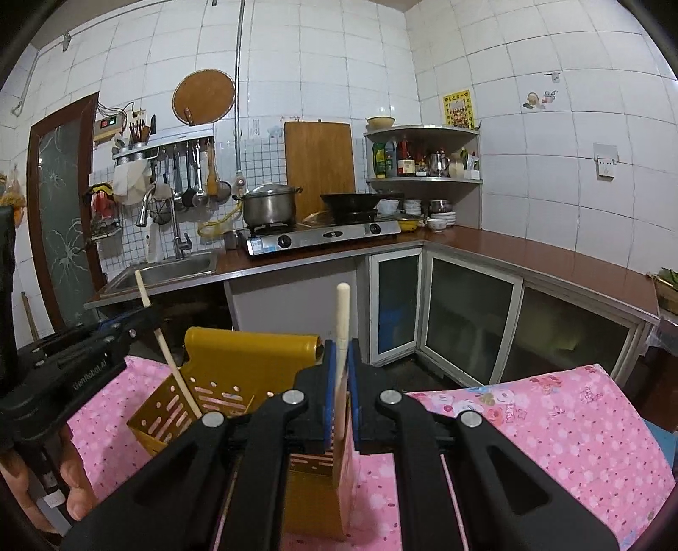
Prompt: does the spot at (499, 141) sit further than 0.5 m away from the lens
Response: Yes

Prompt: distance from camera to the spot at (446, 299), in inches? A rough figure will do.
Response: Maybe 46 in.

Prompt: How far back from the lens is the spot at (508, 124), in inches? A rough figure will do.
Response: I'd estimate 42 in.

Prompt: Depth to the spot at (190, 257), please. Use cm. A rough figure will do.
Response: Somewhere near 116 cm.

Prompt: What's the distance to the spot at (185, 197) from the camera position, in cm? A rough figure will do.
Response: The camera is 109 cm from the spot at (185, 197).

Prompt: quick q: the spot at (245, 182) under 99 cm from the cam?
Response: No

